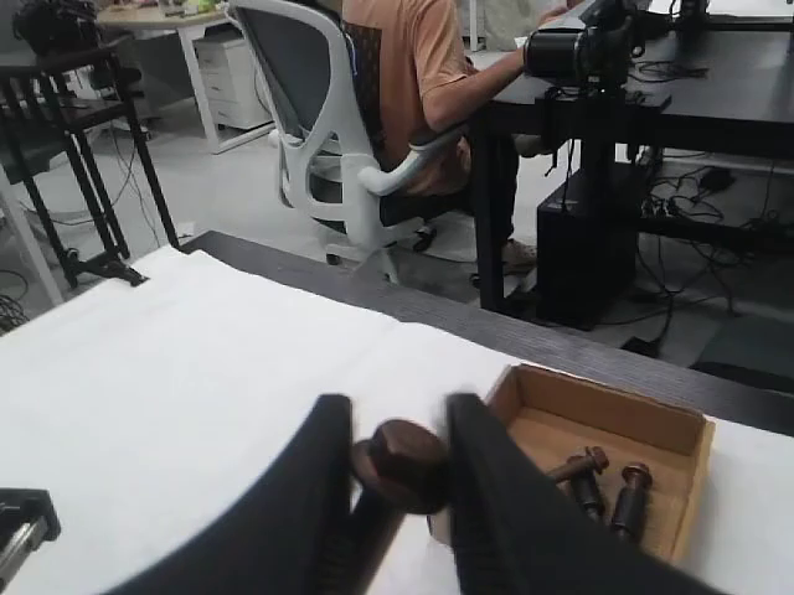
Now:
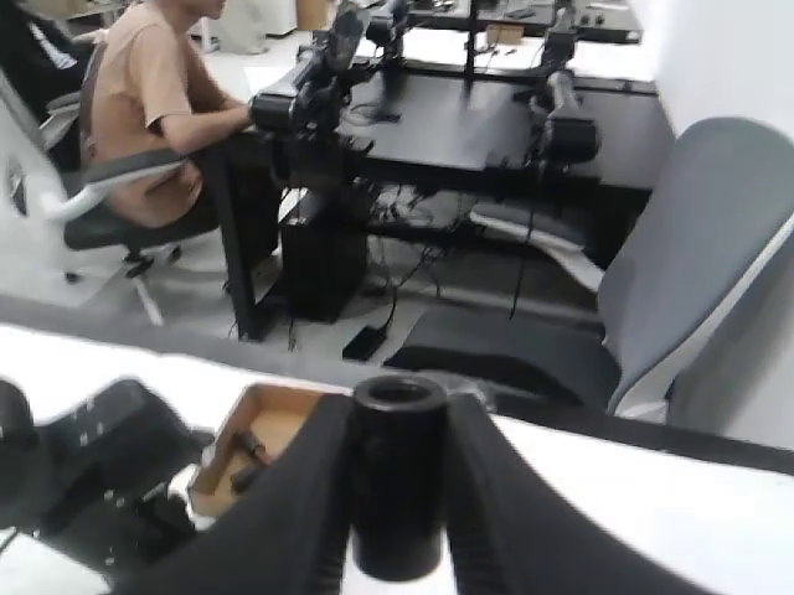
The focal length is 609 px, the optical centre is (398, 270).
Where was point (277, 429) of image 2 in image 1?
[548, 437]
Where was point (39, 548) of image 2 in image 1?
hidden
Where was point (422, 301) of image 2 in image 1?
[707, 315]
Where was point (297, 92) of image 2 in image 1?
[585, 26]
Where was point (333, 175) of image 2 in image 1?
[616, 137]
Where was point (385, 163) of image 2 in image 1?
[686, 119]
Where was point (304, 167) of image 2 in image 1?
[579, 131]
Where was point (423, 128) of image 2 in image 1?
[739, 84]
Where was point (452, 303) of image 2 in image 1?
[751, 319]
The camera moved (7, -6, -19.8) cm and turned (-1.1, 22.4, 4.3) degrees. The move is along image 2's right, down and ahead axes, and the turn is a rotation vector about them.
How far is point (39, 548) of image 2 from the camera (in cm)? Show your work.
In image 1: hidden, so can't triangulate
Depth ~ 56.2 cm
